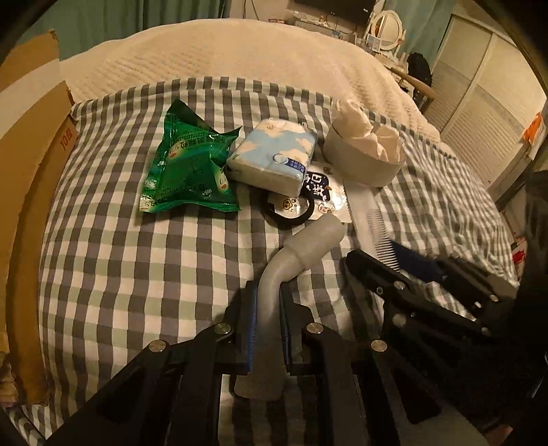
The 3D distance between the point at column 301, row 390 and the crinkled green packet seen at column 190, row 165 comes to 14 cm.
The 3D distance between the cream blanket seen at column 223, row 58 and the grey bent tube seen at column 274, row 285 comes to 28 cm.
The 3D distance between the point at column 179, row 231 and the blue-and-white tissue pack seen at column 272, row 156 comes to 7 cm.
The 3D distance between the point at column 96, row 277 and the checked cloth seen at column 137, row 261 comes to 3 cm.
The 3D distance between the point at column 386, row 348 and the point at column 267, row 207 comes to 11 cm.
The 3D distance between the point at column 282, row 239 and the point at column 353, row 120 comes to 11 cm.
